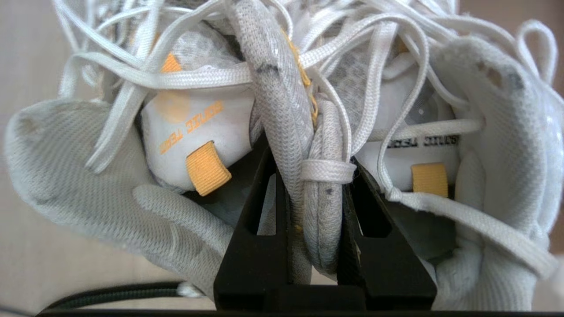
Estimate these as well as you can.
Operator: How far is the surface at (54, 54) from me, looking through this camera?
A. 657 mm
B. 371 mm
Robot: B. 371 mm
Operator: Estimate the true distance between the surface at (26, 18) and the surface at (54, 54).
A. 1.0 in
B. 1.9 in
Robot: B. 1.9 in
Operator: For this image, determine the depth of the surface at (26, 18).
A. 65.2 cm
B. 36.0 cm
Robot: B. 36.0 cm
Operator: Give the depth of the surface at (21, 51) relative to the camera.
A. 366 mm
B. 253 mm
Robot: A. 366 mm
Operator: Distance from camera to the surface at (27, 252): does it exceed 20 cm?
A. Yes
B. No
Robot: A. Yes
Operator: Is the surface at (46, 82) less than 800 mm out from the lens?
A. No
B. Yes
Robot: B. Yes
